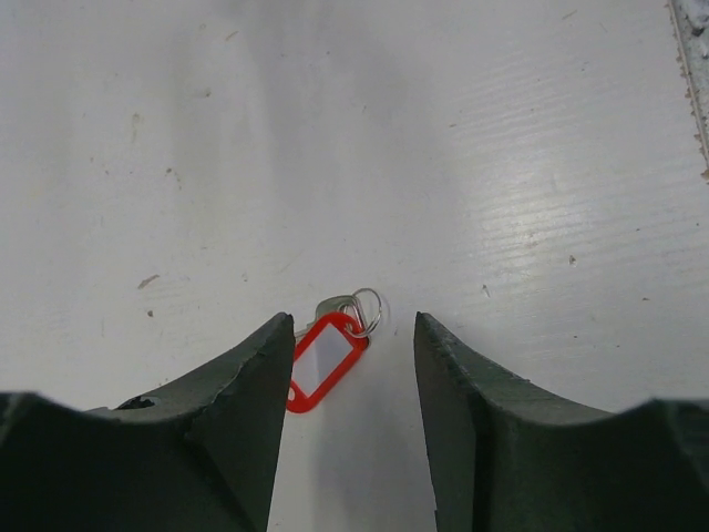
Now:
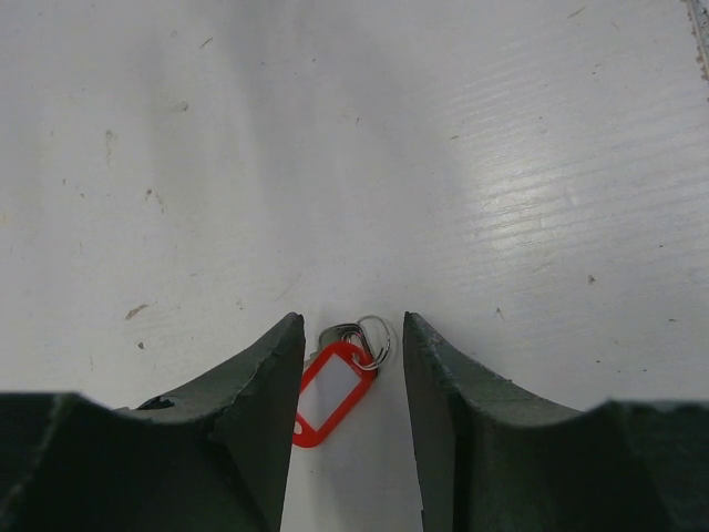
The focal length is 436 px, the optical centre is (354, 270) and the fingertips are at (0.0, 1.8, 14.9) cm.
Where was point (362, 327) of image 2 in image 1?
[356, 299]
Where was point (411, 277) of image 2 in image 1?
[405, 254]
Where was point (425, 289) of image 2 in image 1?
[418, 265]
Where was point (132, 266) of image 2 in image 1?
[148, 239]
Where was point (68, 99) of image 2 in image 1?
[101, 83]
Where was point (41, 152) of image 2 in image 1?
[73, 131]
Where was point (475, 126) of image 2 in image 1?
[472, 116]
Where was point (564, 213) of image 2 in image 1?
[551, 198]
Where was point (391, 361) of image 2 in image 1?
[381, 330]
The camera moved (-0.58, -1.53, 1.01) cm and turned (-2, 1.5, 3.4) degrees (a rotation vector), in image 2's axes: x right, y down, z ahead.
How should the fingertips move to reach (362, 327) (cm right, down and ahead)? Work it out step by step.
In image 1: (356, 299)
Lens distortion: small
Without the rotation = (356, 299) rotated by (2, -1.5, -3.4) degrees = (346, 284)
Disparity in y = 284 − 327 = -43 px
Pixels from centre = 284 − 270 = 14 px
Depth = (focal length × move down − pixels from centre × move ahead) / disparity = (436 × (-1.53) − 14 × 1.01) / (-43) = (-667.08 − 14.14) / (-43) = -681.22 / (-43) = 15.8 cm
Right of the camera = (x − centre x) × depth / focal length = (362 − 354) × 15.8 / 436 = 0.3 cm
Down from the camera = (y − centre y) × depth / focal length = (327 − 270) × 15.8 / 436 = 2.1 cm
From the fingertips = (right, down, depth) − fingertips = (0.3, 2.1, 15.8) − (0.0, 1.8, 14.9) = (0.3, 0.3, 0.9) cm
Between the fingers? yes
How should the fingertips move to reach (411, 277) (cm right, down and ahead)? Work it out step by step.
In image 1: (405, 254)
Lens distortion: small
Without the rotation = (405, 254) rotated by (2, -1.5, -3.4) degrees = (392, 236)
Disparity in y = 236 − 277 = -41 px
Pixels from centre = 236 − 270 = -34 px
Depth = (focal length × move down − pixels from centre × move ahead) / disparity = (436 × (-1.53) − (-34) × 1.01) / (-41) = (-667.08 − (-34.34)) / (-41) = -632.74 / (-41) = 15.4 cm
Right of the camera = (x − centre x) × depth / focal length = (411 − 354) × 15.4 / 436 = 2.0 cm
Down from the camera = (y − centre y) × depth / focal length = (277 − 270) × 15.4 / 436 = 0.2 cm
From the fingertips = (right, down, depth) − fingertips = (2.0, 0.2, 15.4) − (0.0, 1.8, 14.9) = (2.0, -1.6, 0.5) cm
Between the fingers? no
